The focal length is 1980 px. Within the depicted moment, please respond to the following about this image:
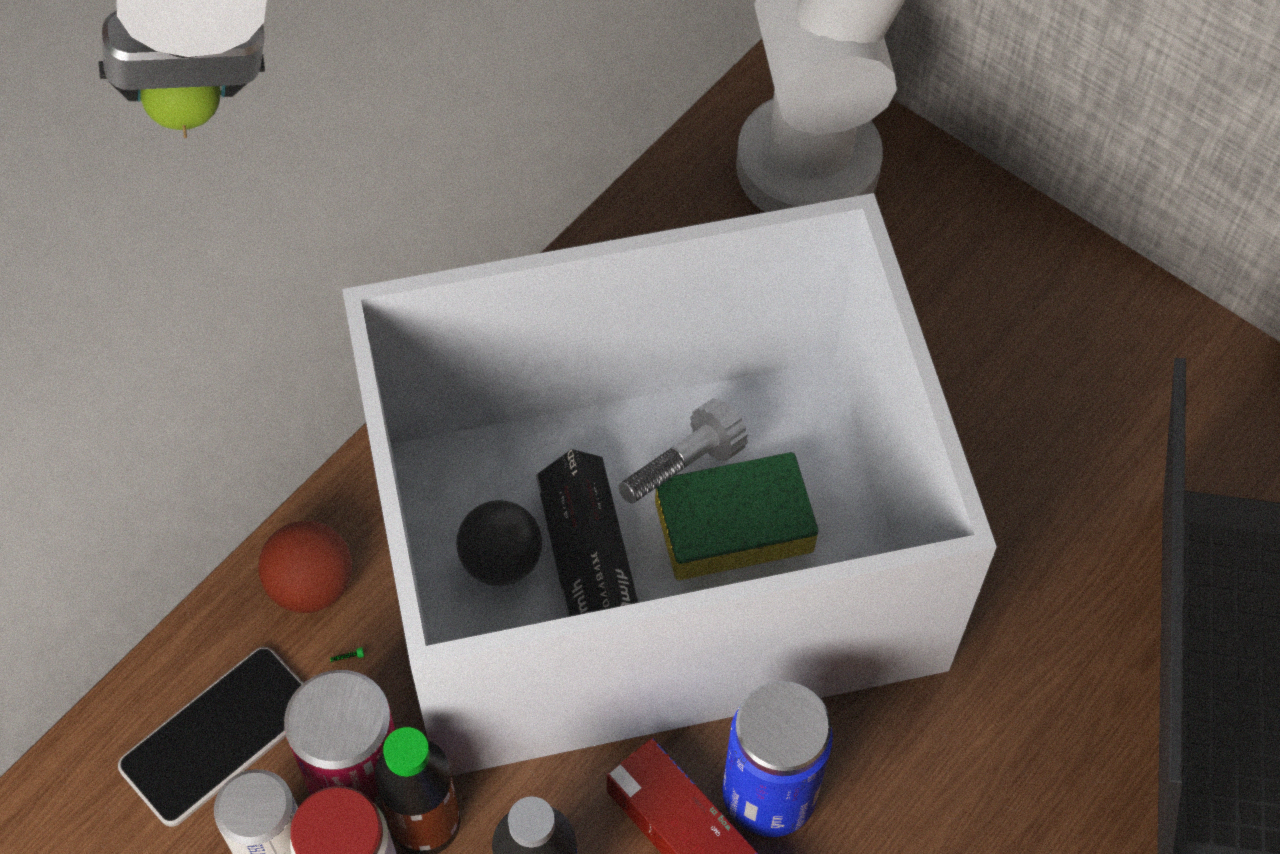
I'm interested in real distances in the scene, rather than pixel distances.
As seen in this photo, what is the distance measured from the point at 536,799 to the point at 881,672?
0.329 m

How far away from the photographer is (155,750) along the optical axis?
1484 mm

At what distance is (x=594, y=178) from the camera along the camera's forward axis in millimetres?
2532

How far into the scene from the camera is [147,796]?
146.6 cm

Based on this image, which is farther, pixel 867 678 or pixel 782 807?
pixel 867 678

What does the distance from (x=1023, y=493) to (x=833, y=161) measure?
33.0cm

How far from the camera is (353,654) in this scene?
1.526 m

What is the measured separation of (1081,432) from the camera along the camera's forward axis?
1635 mm

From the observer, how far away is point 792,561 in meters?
1.571

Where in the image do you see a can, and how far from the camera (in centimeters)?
(338, 731), 138.5 centimeters

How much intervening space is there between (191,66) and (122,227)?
3.566 feet

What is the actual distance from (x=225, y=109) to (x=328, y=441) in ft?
1.711

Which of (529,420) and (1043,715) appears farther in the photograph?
(529,420)

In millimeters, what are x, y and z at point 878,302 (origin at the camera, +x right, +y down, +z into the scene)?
(178, -93, 1481)

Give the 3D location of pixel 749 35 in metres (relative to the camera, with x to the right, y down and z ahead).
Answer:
(0.146, -0.523, 2.650)

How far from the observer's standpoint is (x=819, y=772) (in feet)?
4.493

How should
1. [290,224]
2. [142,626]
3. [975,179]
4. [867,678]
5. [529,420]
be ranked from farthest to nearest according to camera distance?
[290,224], [142,626], [975,179], [529,420], [867,678]

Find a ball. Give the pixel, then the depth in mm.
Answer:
[499,543], 1507 mm

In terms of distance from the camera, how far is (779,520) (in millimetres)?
1547
